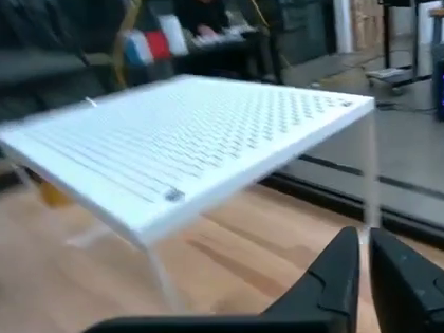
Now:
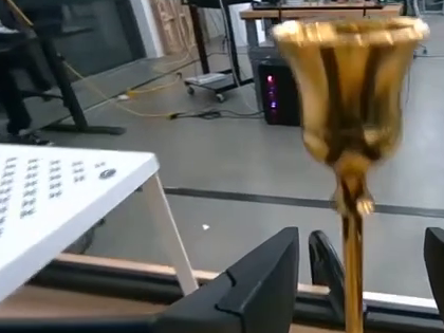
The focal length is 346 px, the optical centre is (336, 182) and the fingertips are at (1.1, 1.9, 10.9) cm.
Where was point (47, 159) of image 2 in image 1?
[307, 95]
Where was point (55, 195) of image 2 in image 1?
[318, 111]
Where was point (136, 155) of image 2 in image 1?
[362, 97]
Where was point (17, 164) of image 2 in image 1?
[283, 95]
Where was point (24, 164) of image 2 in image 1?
[289, 95]
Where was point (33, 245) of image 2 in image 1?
[302, 138]
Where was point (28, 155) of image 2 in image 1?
[289, 91]
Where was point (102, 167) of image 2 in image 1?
[343, 100]
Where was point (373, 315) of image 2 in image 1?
out of view
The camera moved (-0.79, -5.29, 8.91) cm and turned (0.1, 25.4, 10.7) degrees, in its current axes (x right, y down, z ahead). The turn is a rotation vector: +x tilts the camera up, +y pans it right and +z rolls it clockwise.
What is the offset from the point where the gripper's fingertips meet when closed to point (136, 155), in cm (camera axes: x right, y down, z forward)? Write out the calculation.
Match in image 1: (362, 97)
Lens distortion: small
Corrected for the turn = (362, 97) rotated by (-0.1, -25.4, -10.7) degrees = (185, 103)
Disparity in y = 103 - 155 = -52 px
Pixels from centre = 103 - 182 = -79 px
Depth = (focal length × move down - pixels from centre × move ahead) / disparity = (346 × (-5.29) - (-79) × 8.91) / (-52) = (-1830.34 - (-703.89)) / (-52) = -1126.45 / (-52) = 21.7 cm
Right of the camera ≈ -12.7 cm
Down from the camera ≈ -1.7 cm
Offset = (right, down, depth) - fingertips = (-12.7, -1.7, 21.7) - (1.1, 1.9, 10.9) = (-13.8, -3.6, 10.8) cm
Between the fingers? no
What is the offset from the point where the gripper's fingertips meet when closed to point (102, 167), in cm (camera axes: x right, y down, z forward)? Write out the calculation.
Match in image 1: (343, 100)
Lens distortion: small
Corrected for the turn = (343, 100) rotated by (-0.1, -25.4, -10.7) degrees = (163, 108)
Disparity in x = 163 - 102 = 61 px
Pixels from centre = 163 - 336 = -173 px
Depth = (focal length × move right - pixels from centre × move ahead) / disparity = (346 × (-0.79) - (-173) × 8.91) / 61 = (-273.34 - (-1541.43)) / 61 = 1268.09 / 61 = 20.8 cm
Right of the camera ≈ -14.3 cm
Down from the camera ≈ -0.9 cm
Offset = (right, down, depth) - fingertips = (-14.3, -0.9, 20.8) - (1.1, 1.9, 10.9) = (-15.4, -2.8, 9.9) cm
Between the fingers? no
